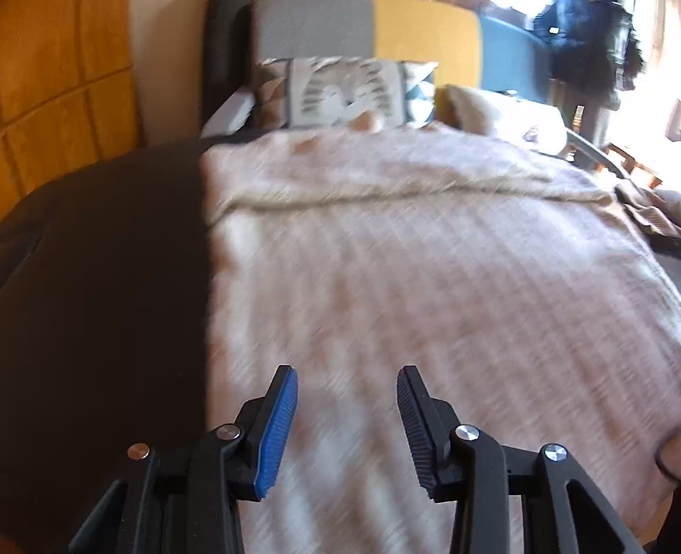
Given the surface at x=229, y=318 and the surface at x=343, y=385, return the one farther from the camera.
It's the surface at x=229, y=318.
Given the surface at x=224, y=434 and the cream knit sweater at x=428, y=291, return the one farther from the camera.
It's the cream knit sweater at x=428, y=291.
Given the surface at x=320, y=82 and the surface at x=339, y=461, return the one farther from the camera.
It's the surface at x=320, y=82.
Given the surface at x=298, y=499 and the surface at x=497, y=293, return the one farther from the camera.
It's the surface at x=497, y=293.
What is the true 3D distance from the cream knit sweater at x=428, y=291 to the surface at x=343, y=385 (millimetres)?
Somewhere around 79 millimeters.
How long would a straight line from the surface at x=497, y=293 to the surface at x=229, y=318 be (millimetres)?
About 162 millimeters, straight-line.
